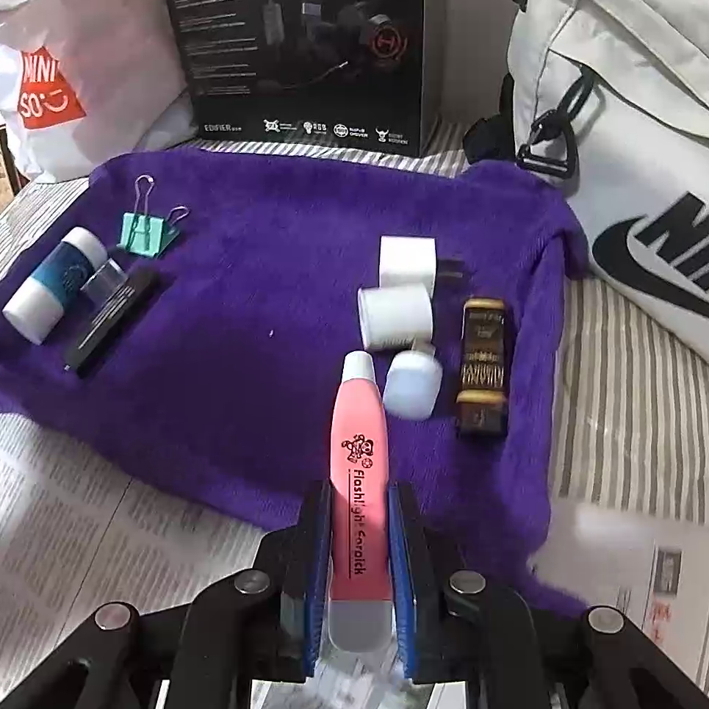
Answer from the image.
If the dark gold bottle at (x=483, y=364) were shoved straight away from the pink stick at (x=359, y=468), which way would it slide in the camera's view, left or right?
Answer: right
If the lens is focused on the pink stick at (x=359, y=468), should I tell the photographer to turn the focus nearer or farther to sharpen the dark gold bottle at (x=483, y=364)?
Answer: farther
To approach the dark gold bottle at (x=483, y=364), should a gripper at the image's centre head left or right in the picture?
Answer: right
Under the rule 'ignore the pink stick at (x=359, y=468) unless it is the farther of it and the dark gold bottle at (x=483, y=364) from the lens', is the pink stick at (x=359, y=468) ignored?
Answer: yes
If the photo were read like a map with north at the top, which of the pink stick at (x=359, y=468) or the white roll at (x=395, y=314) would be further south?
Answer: the pink stick
